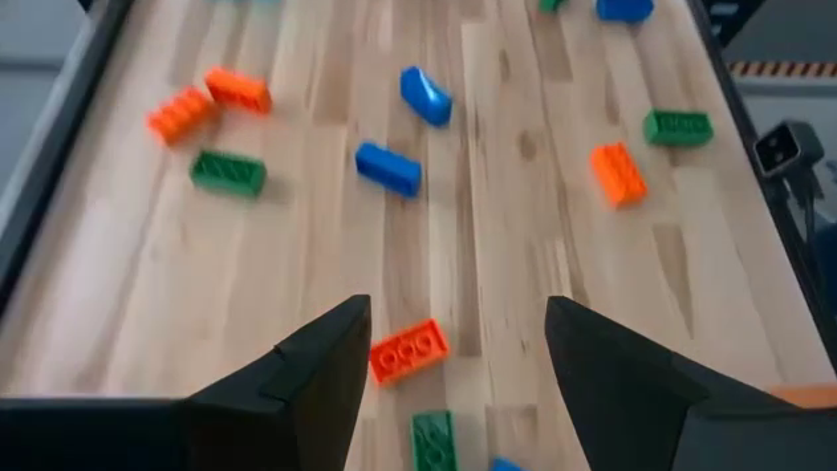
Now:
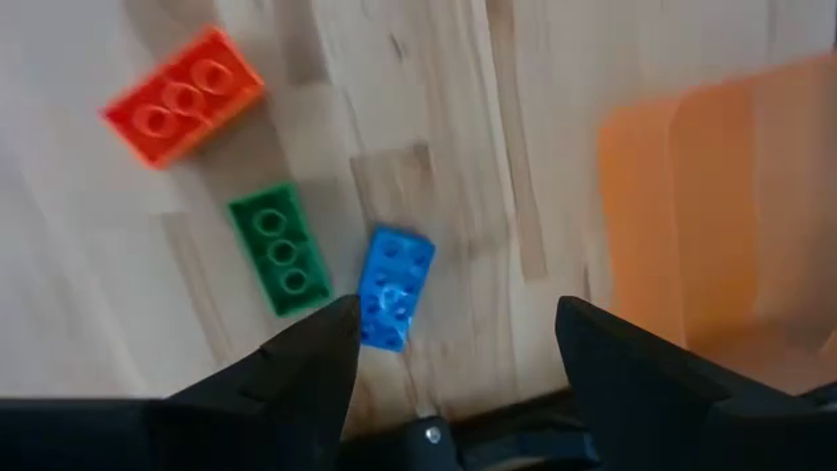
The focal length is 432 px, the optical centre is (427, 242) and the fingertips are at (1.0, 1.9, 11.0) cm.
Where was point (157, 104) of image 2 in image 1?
[394, 350]
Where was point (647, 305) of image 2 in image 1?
out of view
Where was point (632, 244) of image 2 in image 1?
out of view
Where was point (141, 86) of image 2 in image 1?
[390, 339]
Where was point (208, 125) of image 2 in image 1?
[412, 367]
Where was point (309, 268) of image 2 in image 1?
out of view
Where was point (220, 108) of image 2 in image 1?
[423, 358]
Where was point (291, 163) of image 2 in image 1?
[449, 401]
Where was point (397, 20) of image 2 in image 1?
[524, 332]
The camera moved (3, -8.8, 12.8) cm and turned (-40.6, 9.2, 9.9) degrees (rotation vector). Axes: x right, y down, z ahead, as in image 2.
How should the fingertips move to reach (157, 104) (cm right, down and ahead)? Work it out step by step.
Match in image 1: (394, 350)
Lens distortion: small
Corrected for the turn = (394, 350) rotated by (40.6, -9.2, -9.9) degrees = (306, 38)
Disparity in x = 306 - 157 = 149 px
Pixels from centre = 306 - 427 = -121 px
Depth = (focal length * move right - pixels from centre * move ahead) / disparity = (432 * 3 - (-121) * 12.8) / 149 = (1296 - (-1548.8)) / 149 = 2844.8 / 149 = 19.1 cm
Right of the camera ~ -12.1 cm
Down from the camera ~ -6.2 cm
Offset = (right, down, depth) - fingertips = (-12.1, -6.2, 19.1) - (1.0, 1.9, 11.0) = (-13.1, -8.1, 8.1) cm
Would closing now pinch that exact spot? no
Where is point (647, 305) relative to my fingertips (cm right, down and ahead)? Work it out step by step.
Match in image 1: out of view, so can't triangulate
Estimated depth ~ 27.6 cm
Right of the camera ~ 14.2 cm
Down from the camera ~ 4.1 cm
Offset = (right, down, depth) - fingertips = (14.2, 4.1, 27.6) - (1.0, 1.9, 11.0) = (13.2, 2.2, 16.6) cm
Would closing now pinch that exact spot? no
